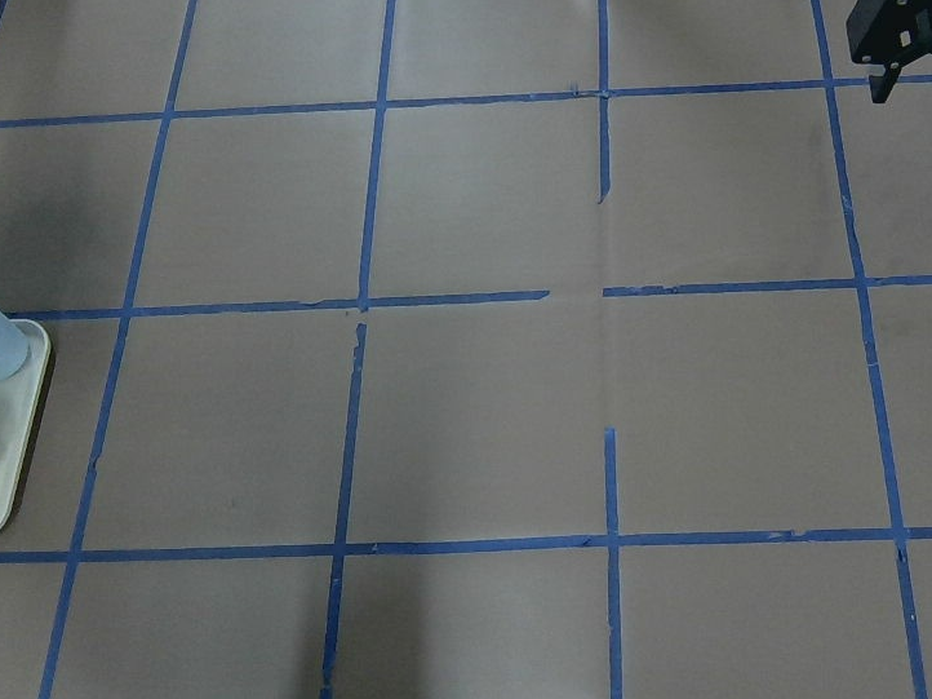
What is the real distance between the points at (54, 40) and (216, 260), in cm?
38.2
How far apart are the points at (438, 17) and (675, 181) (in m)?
0.350
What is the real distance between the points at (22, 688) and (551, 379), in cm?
52.0
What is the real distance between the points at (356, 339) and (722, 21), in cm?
53.3
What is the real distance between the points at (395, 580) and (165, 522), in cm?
21.9
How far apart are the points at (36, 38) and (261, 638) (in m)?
0.762
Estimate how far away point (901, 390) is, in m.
0.829
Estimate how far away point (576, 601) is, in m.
0.766
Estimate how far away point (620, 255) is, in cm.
90.0
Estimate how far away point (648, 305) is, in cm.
87.3
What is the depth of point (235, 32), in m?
1.044
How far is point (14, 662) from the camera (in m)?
0.771
